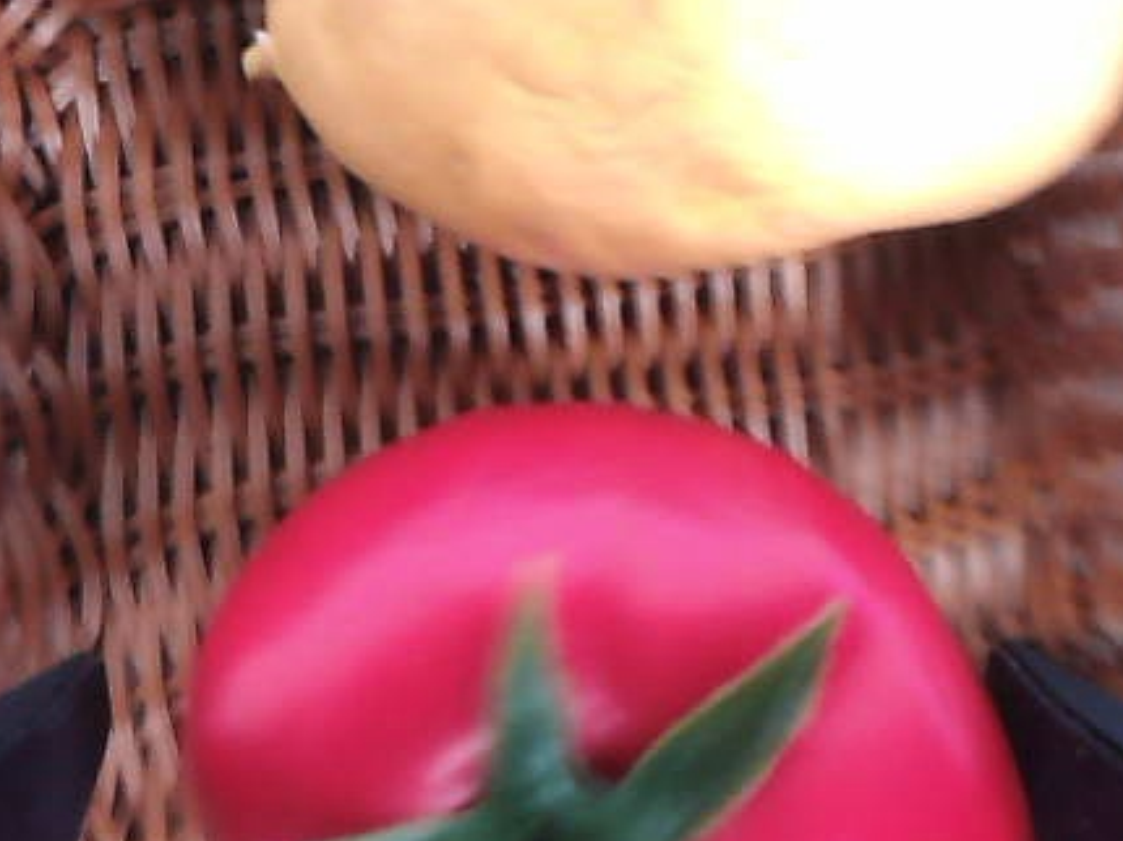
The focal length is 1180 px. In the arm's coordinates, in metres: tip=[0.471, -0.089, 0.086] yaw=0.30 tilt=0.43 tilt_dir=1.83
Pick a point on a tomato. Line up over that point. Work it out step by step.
Tomato: pixel (599, 737)
Going straight down, the gripper lands at: (561, 681)
Offset right in the image ≈ 0.002 m
Offset up in the image ≈ -0.001 m
Image right, in the arm's axes = (cos(yaw), sin(yaw)) = (cos(0.30), sin(0.30)) = (0.955, 0.296)
Image up, in the arm's axes = (-sin(yaw), cos(yaw)) = (-0.296, 0.955)
Move = offset right × image right + offset up × image up = 0.002 × (0.955, 0.296) + (-0.001) × (-0.296, 0.955) = (0.002, 0.000) m
Goal = tip + move = (0.471, -0.089) + (0.002, 0.000) = (0.473, -0.089) m
Length of the move = √(0.002² + 0.000²) = 0.002 m
Already lined up (within 0.02 m)? 0.002 < 0.02, so yes
